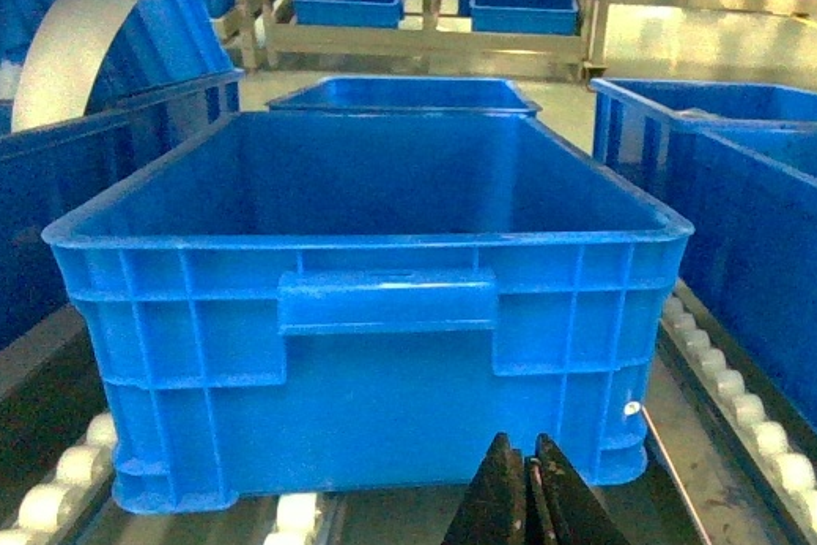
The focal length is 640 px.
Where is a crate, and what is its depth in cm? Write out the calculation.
Position in the image: (367, 355)
Opposite edges: (76, 309), (677, 269)
Span in the image = √((677 - 76)² + (309 - 269)²) = 602 px
Physical span ≈ 29.3 cm
Distance = focal length × physical span / span in the image = 640 × 29.3 / 602 = 31.1 cm
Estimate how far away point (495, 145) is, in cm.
70.1
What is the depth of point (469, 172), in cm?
70.9
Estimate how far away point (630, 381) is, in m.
0.36
